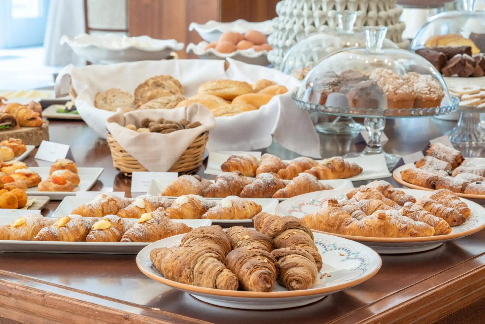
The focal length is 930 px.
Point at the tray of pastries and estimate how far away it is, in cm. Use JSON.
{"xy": [258, 265], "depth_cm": 112.7}
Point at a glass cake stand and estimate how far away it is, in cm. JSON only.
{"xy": [375, 88], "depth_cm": 173.5}
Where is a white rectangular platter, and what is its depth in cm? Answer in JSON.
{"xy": [79, 201], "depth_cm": 146.7}
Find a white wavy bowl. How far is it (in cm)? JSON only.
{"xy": [121, 48], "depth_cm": 236.1}
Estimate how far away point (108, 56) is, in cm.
239.9
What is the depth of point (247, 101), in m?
1.987
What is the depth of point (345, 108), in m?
1.725
